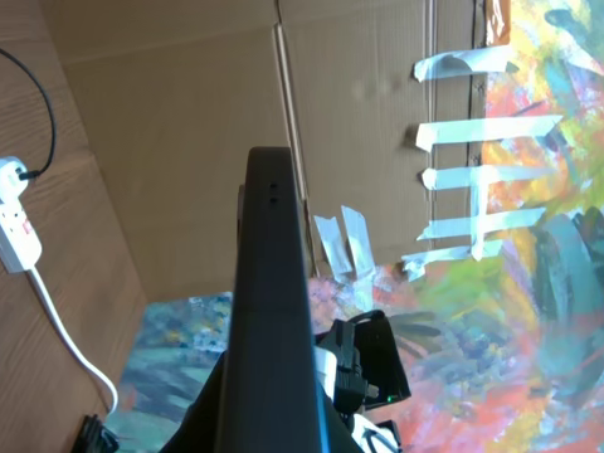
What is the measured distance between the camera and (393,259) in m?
1.075

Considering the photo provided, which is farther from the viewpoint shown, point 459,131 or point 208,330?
point 208,330

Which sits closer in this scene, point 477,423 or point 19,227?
point 19,227

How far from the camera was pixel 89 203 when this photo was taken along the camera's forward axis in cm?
80.4

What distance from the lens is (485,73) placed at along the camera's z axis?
0.895 meters

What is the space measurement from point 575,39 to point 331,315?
84.0cm

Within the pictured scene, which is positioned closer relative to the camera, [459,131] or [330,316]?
[459,131]

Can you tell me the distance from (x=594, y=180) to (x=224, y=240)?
3.001 ft

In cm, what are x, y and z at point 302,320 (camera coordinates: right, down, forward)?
(0.0, 1.7, 7.4)

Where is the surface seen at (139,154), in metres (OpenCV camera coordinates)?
(-0.361, -0.160, 0.878)

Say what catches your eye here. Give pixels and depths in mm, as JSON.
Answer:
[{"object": "colourful painted sheet", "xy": [598, 277], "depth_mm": 1178}]

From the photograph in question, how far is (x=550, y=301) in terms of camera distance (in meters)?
1.200

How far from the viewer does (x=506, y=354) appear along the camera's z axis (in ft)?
4.162

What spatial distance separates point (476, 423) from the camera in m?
1.386

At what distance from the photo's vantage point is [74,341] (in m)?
0.655

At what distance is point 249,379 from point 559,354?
1.500 metres

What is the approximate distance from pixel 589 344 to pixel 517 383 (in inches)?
9.27

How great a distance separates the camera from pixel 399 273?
1104mm
